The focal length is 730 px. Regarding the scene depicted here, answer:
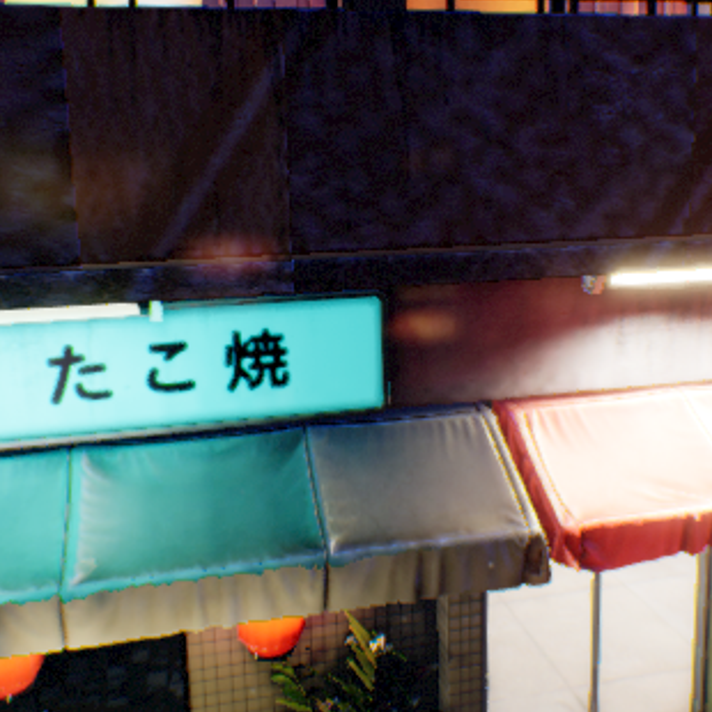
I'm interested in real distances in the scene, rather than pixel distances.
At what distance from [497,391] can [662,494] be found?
3.80ft

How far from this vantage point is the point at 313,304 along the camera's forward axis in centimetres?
436

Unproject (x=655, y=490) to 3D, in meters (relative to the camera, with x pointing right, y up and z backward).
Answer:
(1.84, -0.81, -4.67)

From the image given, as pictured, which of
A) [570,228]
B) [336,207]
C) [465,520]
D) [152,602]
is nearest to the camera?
[336,207]

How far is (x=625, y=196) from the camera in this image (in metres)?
3.56

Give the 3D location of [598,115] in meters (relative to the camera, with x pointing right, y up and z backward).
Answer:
(1.15, 1.15, -3.44)

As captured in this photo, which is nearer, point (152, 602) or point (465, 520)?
point (152, 602)

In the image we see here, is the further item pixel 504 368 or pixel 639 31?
pixel 504 368

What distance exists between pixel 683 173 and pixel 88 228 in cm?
282

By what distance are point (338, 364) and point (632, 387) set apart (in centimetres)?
214

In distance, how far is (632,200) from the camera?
357cm

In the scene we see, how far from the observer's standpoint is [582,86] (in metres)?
3.39

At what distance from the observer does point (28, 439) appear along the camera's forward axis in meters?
4.15

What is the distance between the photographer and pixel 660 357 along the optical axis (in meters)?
5.06

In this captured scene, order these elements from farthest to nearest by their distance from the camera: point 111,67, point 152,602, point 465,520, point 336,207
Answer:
point 465,520 → point 152,602 → point 336,207 → point 111,67

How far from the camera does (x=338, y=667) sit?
5.81 meters

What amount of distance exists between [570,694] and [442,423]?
385cm

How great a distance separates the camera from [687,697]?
276 inches

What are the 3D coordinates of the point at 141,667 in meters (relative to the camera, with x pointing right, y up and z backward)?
(-2.16, -3.07, -7.58)

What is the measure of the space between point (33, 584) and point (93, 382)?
109cm

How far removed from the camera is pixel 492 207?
11.2 ft

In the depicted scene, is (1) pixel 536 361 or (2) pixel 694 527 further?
(1) pixel 536 361

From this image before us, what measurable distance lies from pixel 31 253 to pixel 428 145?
1.79 m
